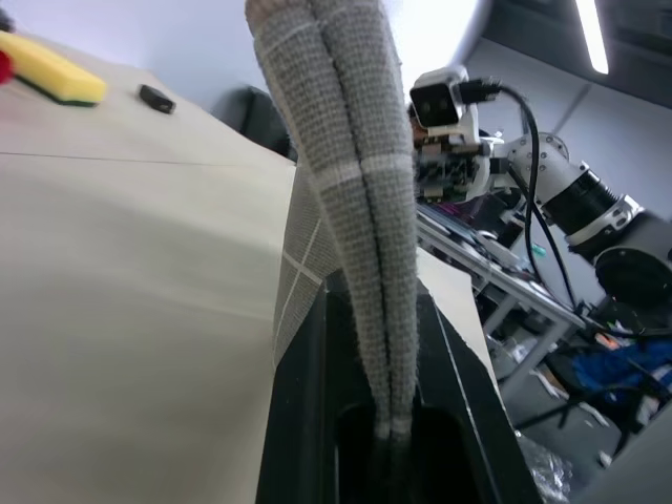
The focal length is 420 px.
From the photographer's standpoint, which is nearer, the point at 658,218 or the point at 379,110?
the point at 379,110

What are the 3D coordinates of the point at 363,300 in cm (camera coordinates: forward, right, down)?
(6.1, 0.4, 0.7)

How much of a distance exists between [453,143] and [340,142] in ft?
0.970

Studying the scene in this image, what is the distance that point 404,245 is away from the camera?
0.202ft

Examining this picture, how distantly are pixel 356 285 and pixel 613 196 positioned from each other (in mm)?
388

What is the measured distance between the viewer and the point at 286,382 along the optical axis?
0.201ft

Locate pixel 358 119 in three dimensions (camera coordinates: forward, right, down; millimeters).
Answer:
(60, 3, -20)

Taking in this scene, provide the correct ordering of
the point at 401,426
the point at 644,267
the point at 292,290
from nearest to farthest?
the point at 401,426 → the point at 292,290 → the point at 644,267

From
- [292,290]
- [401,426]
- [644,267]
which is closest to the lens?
[401,426]

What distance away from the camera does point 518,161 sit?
364mm

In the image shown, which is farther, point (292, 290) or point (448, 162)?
point (448, 162)

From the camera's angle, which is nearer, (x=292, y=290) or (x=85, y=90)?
(x=292, y=290)

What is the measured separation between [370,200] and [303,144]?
13 millimetres

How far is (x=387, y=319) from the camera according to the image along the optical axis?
0.200 ft

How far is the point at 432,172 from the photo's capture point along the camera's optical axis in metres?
0.342

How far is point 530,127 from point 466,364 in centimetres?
32.9

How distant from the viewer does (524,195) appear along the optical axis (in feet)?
1.230

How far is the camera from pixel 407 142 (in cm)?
6.3

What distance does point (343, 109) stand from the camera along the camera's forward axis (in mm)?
60

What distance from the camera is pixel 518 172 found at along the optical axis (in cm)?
36.4

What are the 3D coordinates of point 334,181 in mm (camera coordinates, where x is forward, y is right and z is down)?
(61, 0, -11)

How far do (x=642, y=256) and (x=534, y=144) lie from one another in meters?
0.127
